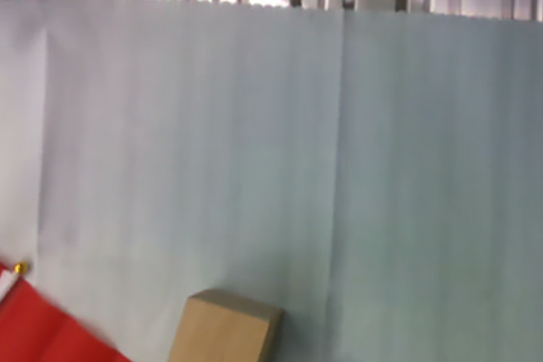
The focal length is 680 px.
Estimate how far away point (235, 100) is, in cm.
51.1
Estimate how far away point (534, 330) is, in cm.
51.0
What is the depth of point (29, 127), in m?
0.51
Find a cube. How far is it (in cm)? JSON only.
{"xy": [229, 323], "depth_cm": 45.2}
